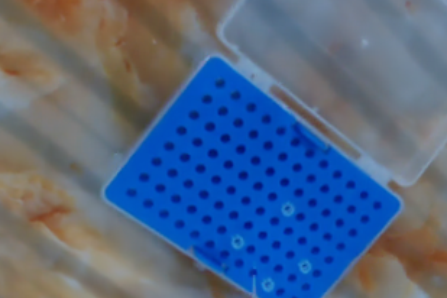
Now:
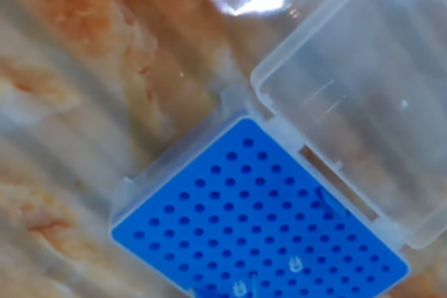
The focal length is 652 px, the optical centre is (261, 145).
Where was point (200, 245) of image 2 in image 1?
[191, 198]
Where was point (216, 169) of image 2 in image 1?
[194, 115]
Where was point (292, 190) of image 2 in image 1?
[271, 128]
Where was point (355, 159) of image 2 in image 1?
[332, 109]
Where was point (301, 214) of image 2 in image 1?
[284, 154]
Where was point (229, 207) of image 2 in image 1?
[213, 154]
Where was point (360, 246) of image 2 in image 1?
[348, 183]
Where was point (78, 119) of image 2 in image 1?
[65, 97]
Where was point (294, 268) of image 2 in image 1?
[286, 211]
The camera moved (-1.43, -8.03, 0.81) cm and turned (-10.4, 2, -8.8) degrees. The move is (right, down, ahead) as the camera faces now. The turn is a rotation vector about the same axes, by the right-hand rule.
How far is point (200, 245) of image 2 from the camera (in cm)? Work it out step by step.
Same point in image 1: (191, 198)
Lens distortion: small
With the camera's turn undone = (191, 198) rotated by (10.4, -2, 8.8) degrees = (169, 67)
Parallax in y = 67 - 245 = -178 px
Pixels from centre = 67 - 145 = -78 px
Depth = (focal length * move down - pixels from centre * move ahead) / parallax = (652 * (-8.03) - (-78) * 0.81) / (-178) = (-5235.56 - (-63.18)) / (-178) = -5172.38 / (-178) = 29.1 cm
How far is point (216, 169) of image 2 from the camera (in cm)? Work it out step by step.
Same point in image 1: (194, 115)
Lens distortion: small
With the camera's turn undone = (194, 115) rotated by (10.4, -2, 8.8) degrees = (184, -18)
Parallax in y = -18 - 169 = -187 px
Pixels from centre = -18 - 145 = -163 px
Depth = (focal length * move down - pixels from centre * move ahead) / parallax = (652 * (-8.03) - (-163) * 0.81) / (-187) = (-5235.56 - (-132.03)) / (-187) = -5103.53 / (-187) = 27.3 cm
